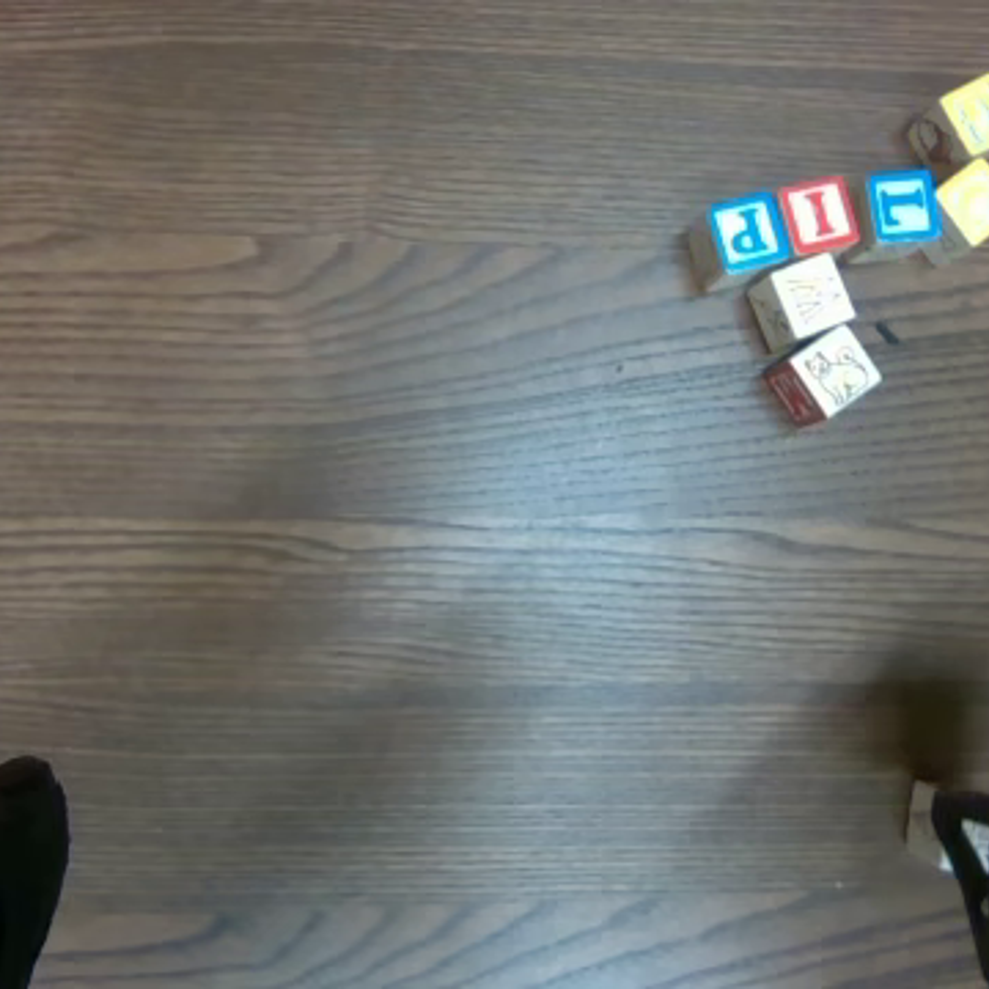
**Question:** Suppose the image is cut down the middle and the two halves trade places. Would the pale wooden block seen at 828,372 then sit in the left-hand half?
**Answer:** Yes.

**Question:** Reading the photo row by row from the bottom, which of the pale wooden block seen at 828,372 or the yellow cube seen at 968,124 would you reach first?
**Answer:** The pale wooden block.

